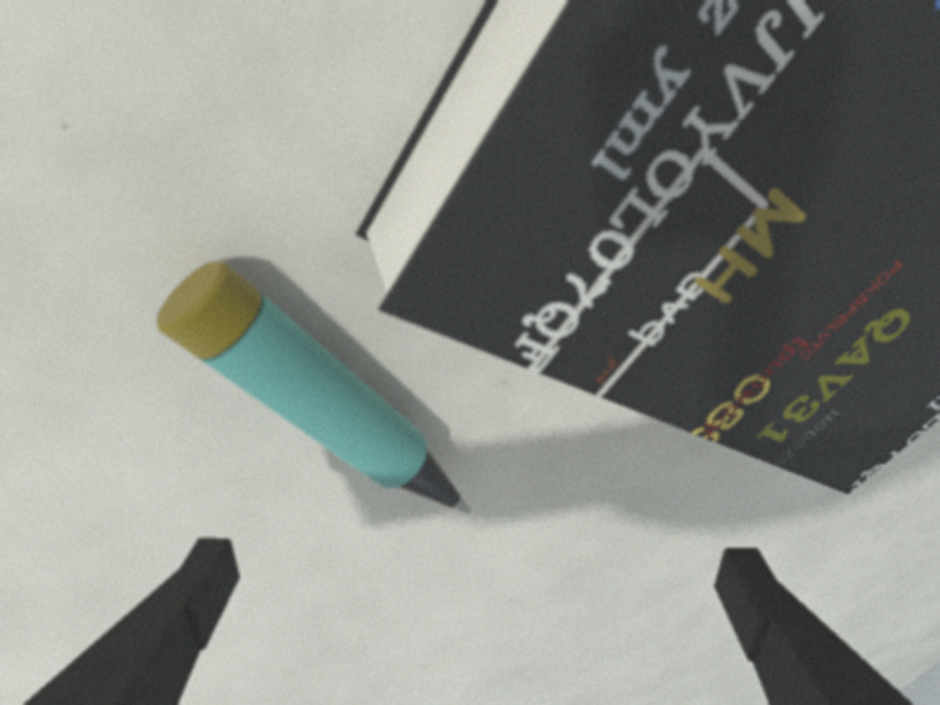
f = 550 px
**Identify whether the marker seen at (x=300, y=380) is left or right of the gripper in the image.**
left

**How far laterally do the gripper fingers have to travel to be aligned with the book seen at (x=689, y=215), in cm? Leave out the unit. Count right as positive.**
+4.0

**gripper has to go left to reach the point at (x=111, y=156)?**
Yep.

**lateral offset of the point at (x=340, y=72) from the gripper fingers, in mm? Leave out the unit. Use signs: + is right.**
-26

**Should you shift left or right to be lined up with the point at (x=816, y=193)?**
right

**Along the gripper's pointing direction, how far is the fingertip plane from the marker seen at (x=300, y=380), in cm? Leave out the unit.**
2.0

